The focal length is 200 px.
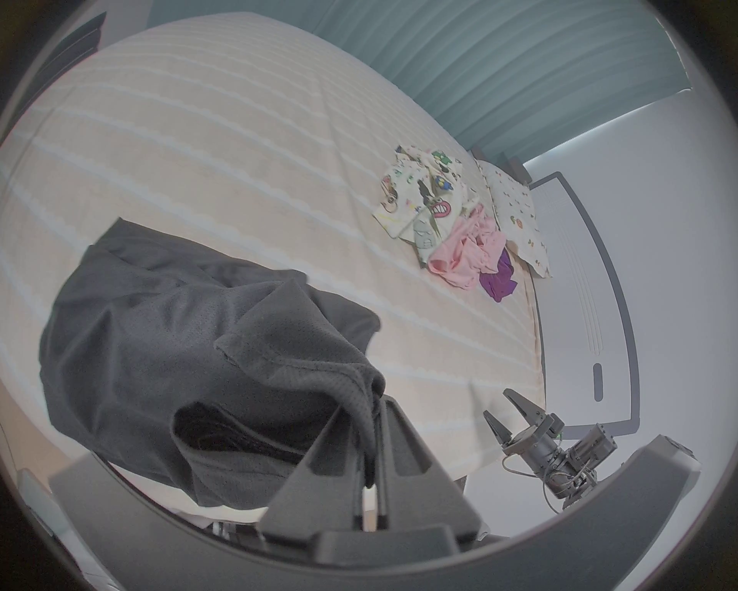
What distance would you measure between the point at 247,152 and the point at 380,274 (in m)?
0.242

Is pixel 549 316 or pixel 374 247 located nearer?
pixel 374 247

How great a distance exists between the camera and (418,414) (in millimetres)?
250

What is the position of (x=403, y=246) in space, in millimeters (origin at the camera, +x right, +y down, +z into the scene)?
(58, -81, 322)

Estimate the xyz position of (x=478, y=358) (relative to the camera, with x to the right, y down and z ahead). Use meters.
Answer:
(0.235, 0.134, 0.383)

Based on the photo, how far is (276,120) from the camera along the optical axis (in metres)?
0.234

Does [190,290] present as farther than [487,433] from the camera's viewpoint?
No

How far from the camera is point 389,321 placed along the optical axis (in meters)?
0.262

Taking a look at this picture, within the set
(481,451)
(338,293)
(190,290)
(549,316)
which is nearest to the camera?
(190,290)

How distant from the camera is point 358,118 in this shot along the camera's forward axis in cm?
36.4

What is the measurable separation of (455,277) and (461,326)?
9.5cm

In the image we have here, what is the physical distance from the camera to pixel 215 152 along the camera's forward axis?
17.2 cm

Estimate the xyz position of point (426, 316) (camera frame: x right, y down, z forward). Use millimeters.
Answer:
(94, 32, 311)

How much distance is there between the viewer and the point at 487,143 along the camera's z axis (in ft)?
3.757

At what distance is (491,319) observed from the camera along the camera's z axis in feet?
1.533

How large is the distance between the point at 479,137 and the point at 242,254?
1.748 m

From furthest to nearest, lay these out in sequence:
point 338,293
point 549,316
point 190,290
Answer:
point 549,316
point 338,293
point 190,290

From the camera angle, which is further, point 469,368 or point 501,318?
point 501,318

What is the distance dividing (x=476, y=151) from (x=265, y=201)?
1676 millimetres

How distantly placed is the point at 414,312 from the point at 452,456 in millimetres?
261

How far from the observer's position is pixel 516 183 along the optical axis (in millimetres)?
953

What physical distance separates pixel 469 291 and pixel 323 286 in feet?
1.134

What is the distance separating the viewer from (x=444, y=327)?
33.4cm
